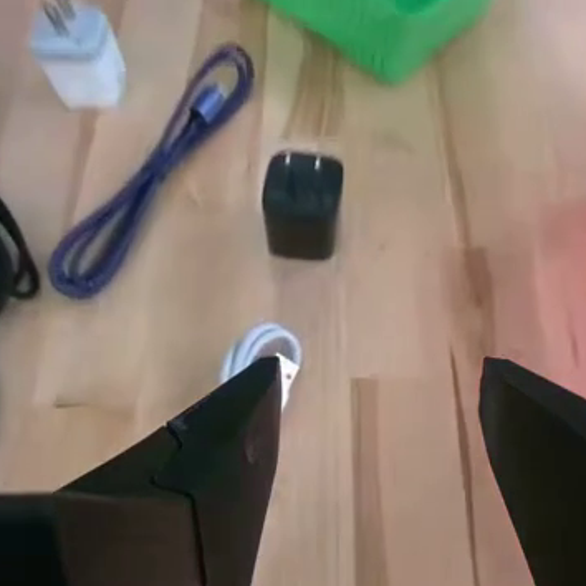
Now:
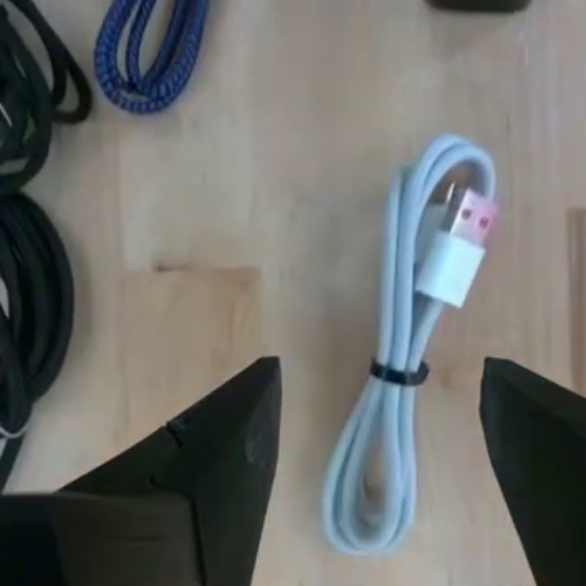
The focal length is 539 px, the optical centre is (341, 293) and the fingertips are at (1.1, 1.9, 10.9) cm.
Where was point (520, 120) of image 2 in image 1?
[323, 323]
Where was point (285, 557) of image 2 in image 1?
out of view
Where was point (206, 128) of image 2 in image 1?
[115, 313]
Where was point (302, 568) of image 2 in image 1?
out of view
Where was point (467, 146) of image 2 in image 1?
[282, 330]
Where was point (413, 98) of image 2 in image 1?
[256, 305]
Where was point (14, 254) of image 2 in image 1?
out of view
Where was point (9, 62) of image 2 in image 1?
out of view
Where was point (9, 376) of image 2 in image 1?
out of view
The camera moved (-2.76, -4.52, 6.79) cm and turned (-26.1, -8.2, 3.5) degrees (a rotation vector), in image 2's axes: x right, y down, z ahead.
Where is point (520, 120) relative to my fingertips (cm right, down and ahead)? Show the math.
Match in image 1: (323, 323)
Lens distortion: small
Without the rotation = (323, 323) rotated by (26.1, 8.2, -3.5) degrees = (397, 63)
Shift in x = 397 − 520 = -123 px
Pixels from centre = 397 − 341 = 56 px
Depth = (focal length × move right − pixels from centre × move ahead) ÷ shift = (539 × (-2.76) − 56 × 6.79) ÷ (-123) = (-1487.64 − 380.24) ÷ (-123) = -1867.88 ÷ (-123) = 15.2 cm
Right of the camera = (x − centre x) × depth ÷ focal length = (520 − 341) × 15.2 ÷ 539 = 5.0 cm
Down from the camera = (y − centre y) × depth ÷ focal length = (120 − 293) × 15.2 ÷ 539 = -4.9 cm
From the fingertips = (right, down, depth) − fingertips = (5.0, -4.9, 15.2) − (1.1, 1.9, 10.9) = (3.9, -6.8, 4.3) cm
Between the fingers? no
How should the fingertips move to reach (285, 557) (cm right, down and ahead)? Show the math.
Match in image 1: out of view, so can't triangulate
Depth by eye ≈ 15.9 cm
Right of the camera = (x − centre x) × depth ÷ focal length = (285 − 341) × 15.9 ÷ 539 = -1.7 cm
Down from the camera = (y − centre y) × depth ÷ focal length = (557 − 293) × 15.9 ÷ 539 = 7.8 cm
From the fingertips = (right, down, depth) − fingertips = (-1.7, 7.8, 15.9) − (1.1, 1.9, 10.9) = (-2.8, 5.9, 5.0) cm
Between the fingers? no
